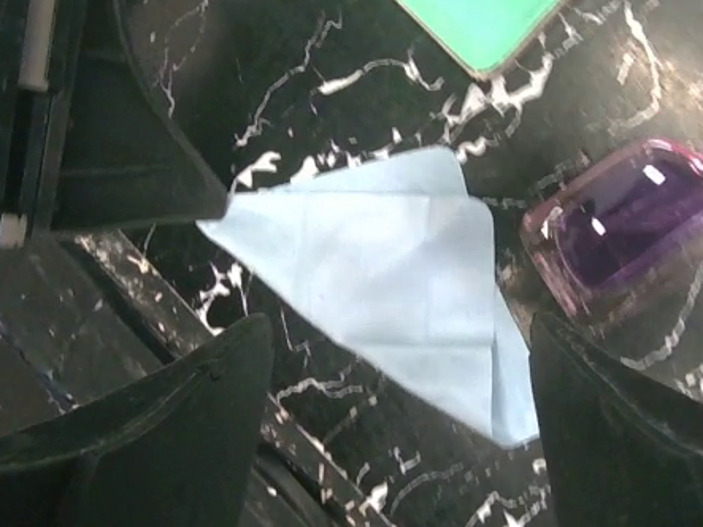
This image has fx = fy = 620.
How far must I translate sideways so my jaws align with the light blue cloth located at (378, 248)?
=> In the left-right direction, the light blue cloth is displaced from the claw by 1.0 cm left.
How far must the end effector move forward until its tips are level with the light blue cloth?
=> The along-axis distance from the fingertips to the light blue cloth works out to 8.1 cm.
